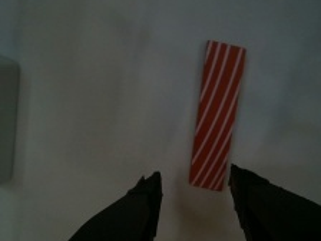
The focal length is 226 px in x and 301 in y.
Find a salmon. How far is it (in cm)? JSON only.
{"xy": [222, 114], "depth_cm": 15.4}
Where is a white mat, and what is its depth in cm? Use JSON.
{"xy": [100, 56], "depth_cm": 15.4}
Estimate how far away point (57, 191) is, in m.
0.179
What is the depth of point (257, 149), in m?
0.160
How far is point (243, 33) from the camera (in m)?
0.144
